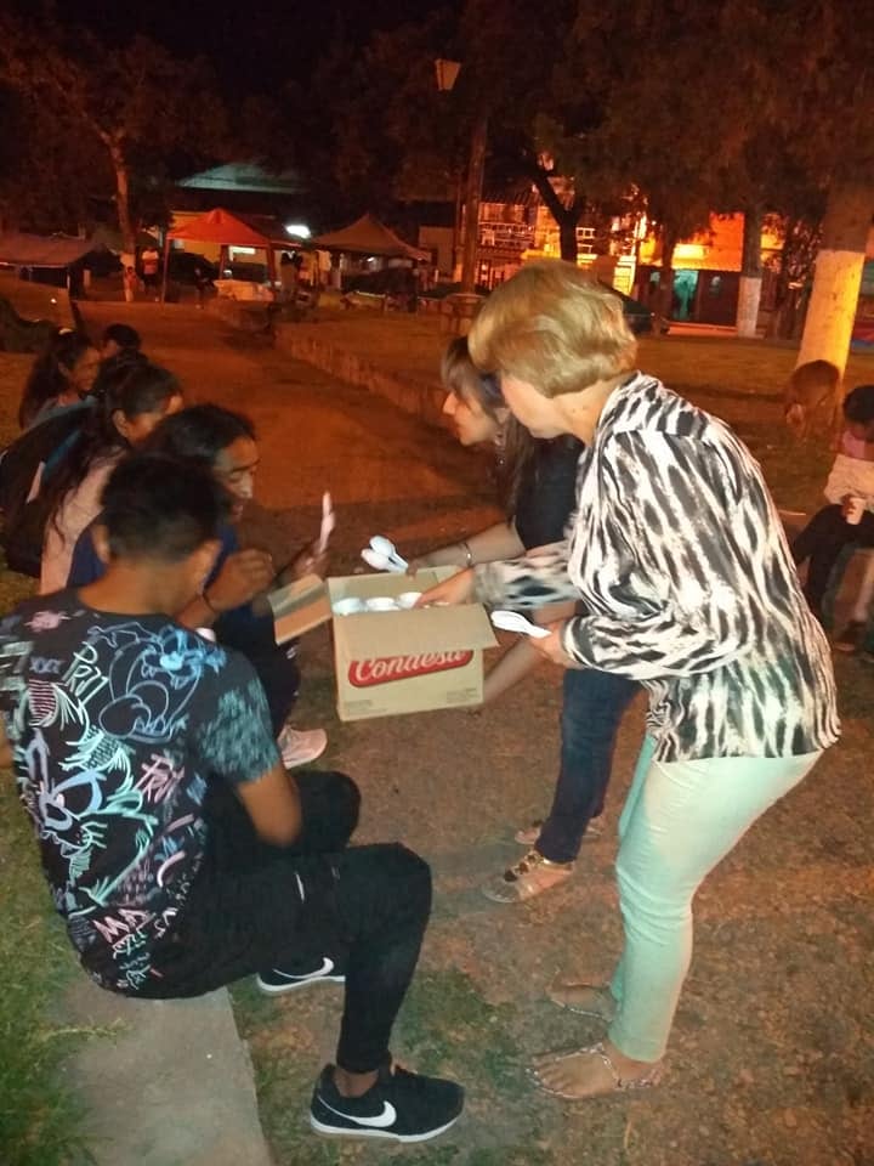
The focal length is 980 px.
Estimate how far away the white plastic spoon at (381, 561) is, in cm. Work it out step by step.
Opposite edges: (360, 555), (407, 569)
True size across the view ~ 15.3 cm
Apparent size = sqrt((407 - 360)**2 + (569 - 555)**2) = 49 px
Distance = focal length * true size / apparent size = 980 * 15.3 / 49 = 306.0 cm
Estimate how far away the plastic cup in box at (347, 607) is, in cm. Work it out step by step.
Opposite edges: (332, 610), (365, 603)
True size across the view ~ 9.8 cm
Apparent size = sqrt((365 - 332)**2 + (610 - 603)**2) = 34 px
Distance = focal length * true size / apparent size = 980 * 9.8 / 34 = 282.5 cm
